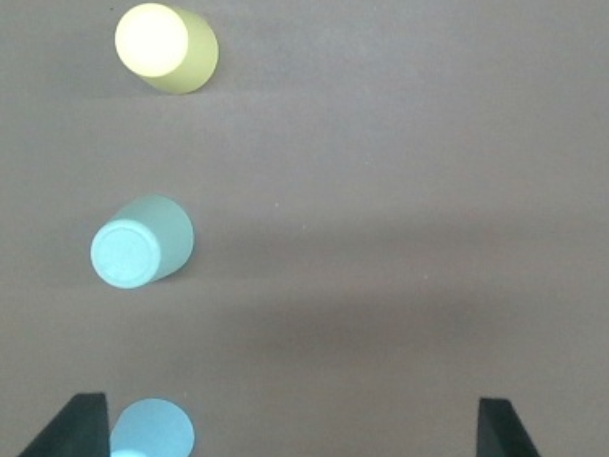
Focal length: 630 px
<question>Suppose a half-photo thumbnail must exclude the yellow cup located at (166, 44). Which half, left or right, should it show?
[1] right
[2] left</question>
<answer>1</answer>
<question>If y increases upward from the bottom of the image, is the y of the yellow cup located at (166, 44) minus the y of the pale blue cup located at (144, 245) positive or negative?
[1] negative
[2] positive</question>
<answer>2</answer>
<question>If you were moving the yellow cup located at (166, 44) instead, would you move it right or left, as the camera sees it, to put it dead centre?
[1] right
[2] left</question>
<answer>1</answer>
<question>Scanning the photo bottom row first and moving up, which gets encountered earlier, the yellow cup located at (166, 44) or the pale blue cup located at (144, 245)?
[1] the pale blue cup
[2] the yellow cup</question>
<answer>1</answer>
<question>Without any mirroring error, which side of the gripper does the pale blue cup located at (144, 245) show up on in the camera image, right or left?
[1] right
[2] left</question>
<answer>2</answer>
